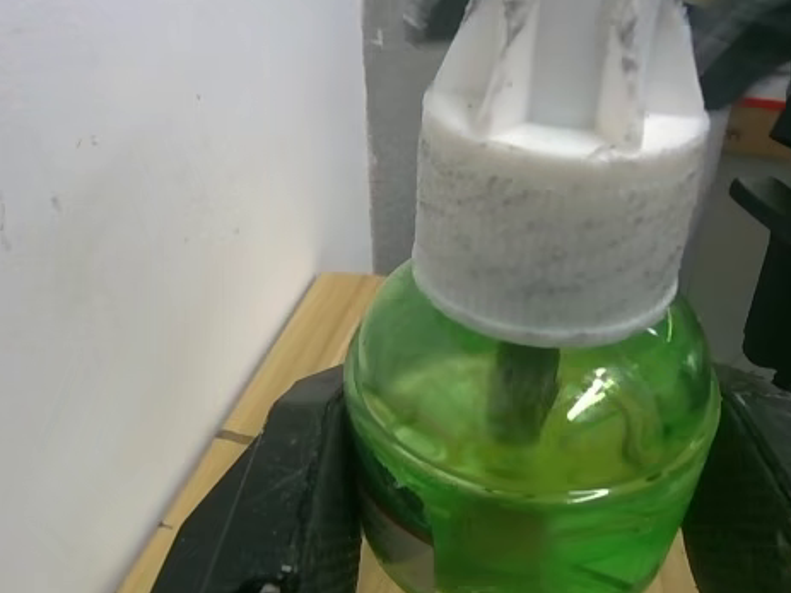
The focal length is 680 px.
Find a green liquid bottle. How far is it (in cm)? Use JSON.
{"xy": [528, 475], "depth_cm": 6.5}
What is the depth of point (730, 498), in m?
0.071
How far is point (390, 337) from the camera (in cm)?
6.9
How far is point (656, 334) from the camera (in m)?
0.066
